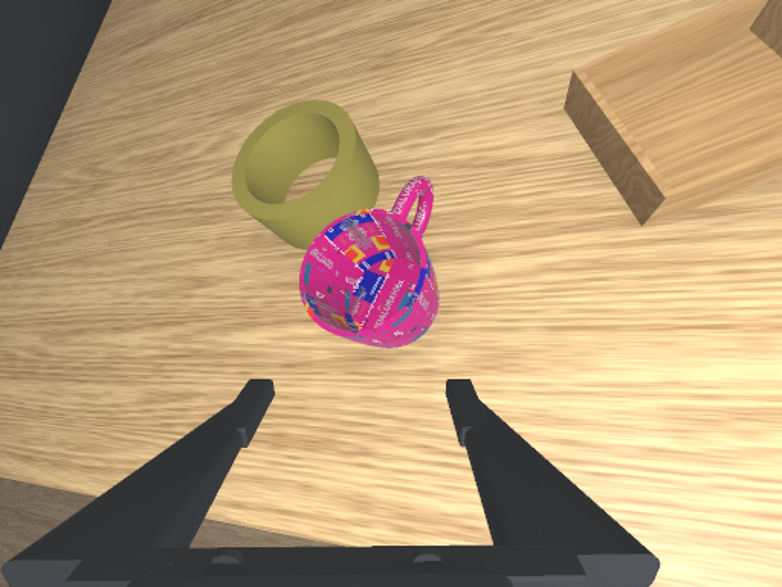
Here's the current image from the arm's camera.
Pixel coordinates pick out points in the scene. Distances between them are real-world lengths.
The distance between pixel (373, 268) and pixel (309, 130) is 12.2 cm.
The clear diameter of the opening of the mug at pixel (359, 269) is 6.6 cm.
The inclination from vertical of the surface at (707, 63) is 90 degrees.
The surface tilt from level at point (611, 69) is 90 degrees.
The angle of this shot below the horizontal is 65 degrees.
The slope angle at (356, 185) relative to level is 90 degrees.
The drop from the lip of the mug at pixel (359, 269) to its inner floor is 5.6 cm.
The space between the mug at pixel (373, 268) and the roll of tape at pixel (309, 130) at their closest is 2.8 cm.
